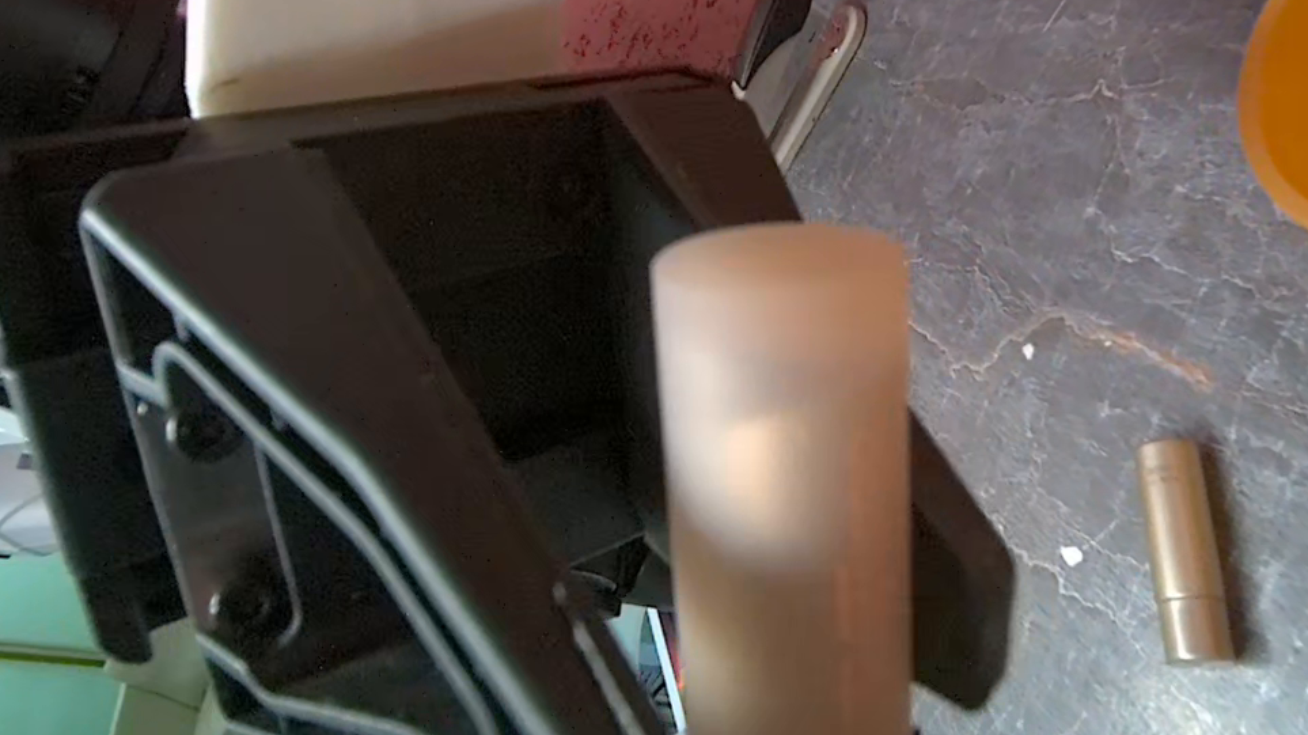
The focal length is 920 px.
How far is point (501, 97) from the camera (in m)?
0.127
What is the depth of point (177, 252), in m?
0.087
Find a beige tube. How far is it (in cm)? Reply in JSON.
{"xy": [769, 716], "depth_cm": 7.4}
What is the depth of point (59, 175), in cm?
10.4
